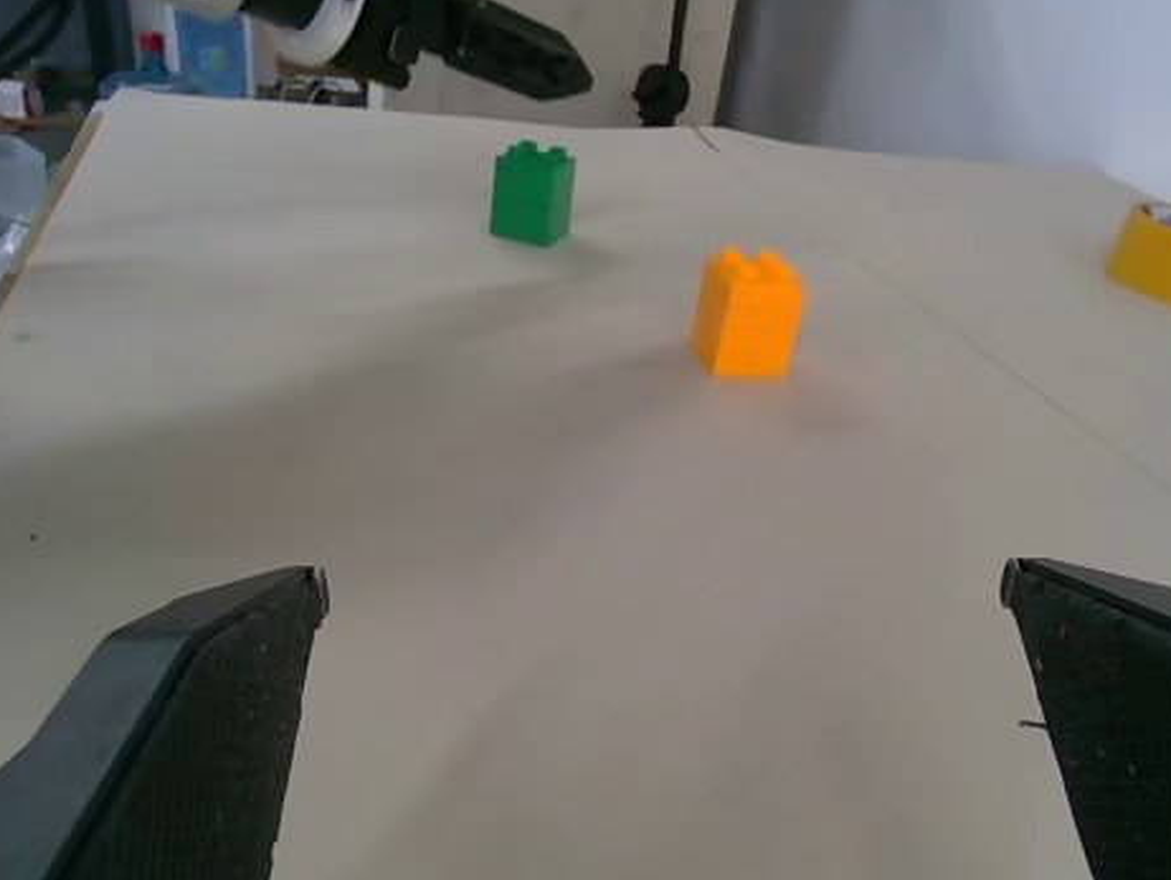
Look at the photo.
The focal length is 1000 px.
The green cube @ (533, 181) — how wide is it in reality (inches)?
1.5 inches

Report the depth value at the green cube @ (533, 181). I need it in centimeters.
47.7 centimeters

